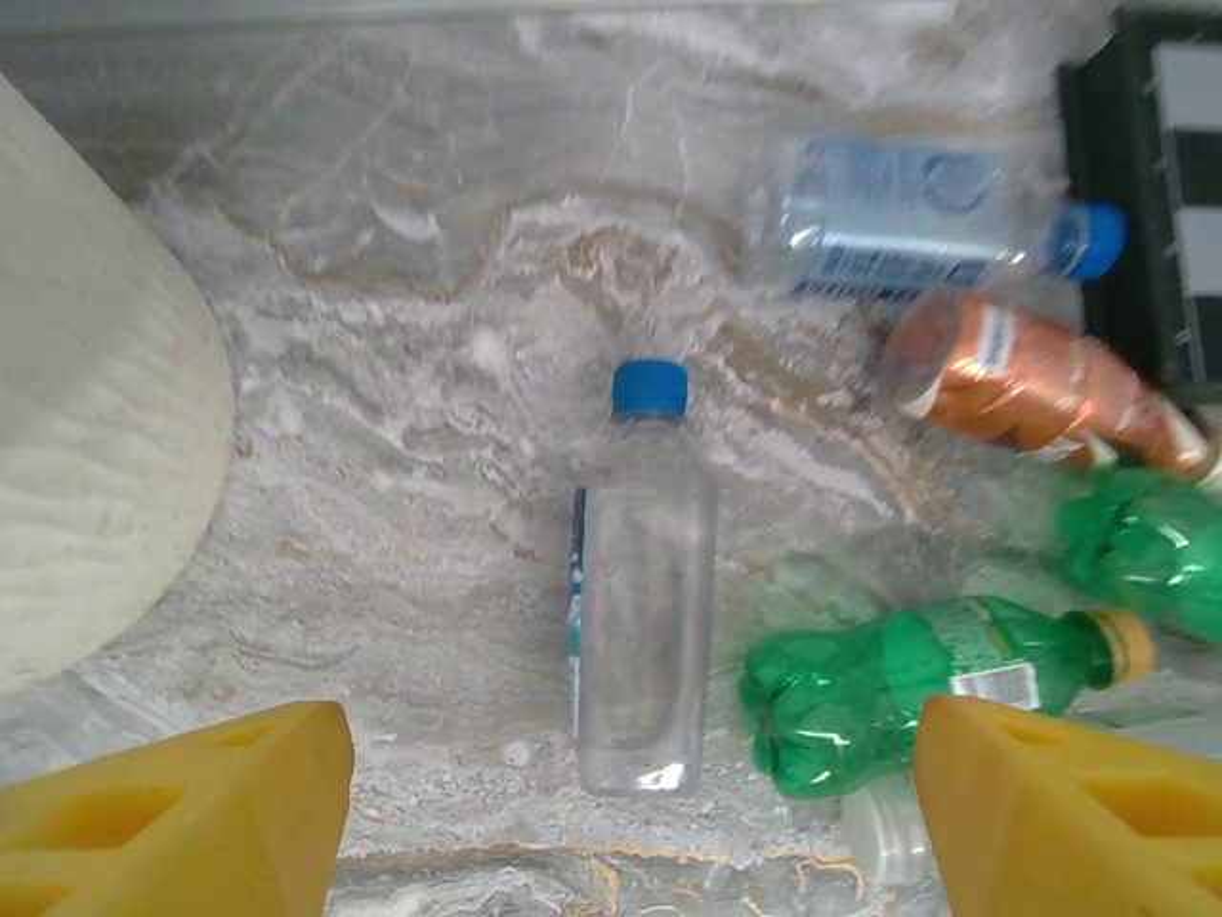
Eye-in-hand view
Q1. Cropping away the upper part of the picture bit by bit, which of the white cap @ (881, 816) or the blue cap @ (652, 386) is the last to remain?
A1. the white cap

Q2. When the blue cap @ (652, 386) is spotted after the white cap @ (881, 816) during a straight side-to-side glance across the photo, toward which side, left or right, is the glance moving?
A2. left

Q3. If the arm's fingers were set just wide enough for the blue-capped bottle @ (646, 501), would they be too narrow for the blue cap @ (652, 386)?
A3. no

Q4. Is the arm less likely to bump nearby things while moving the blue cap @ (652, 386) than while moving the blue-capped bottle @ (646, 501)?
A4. yes

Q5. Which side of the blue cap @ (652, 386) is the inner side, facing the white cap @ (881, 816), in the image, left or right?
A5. right

